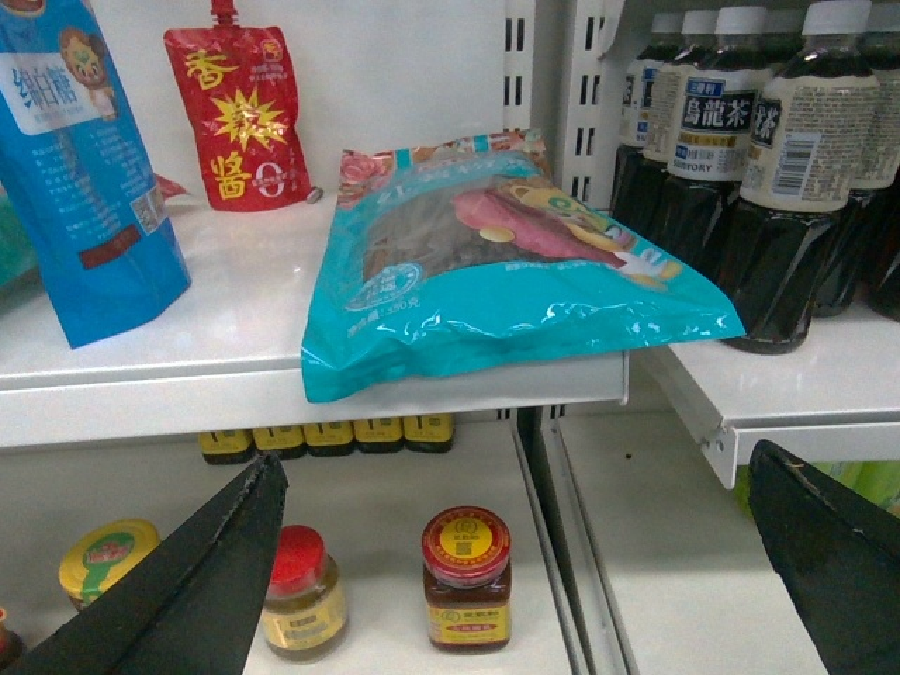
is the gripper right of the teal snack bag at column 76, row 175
yes

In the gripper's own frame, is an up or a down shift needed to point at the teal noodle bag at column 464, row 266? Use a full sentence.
In the gripper's frame, the vertical direction toward the teal noodle bag at column 464, row 266 is down.

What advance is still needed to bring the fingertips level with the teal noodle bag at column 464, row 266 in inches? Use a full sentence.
The approach-axis offset between the TCP and the teal noodle bag at column 464, row 266 is 7.7 inches.

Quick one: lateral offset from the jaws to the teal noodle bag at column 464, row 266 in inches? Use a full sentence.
For the fingers to line up with the teal noodle bag at column 464, row 266, the hand should shift 0.2 inches left.

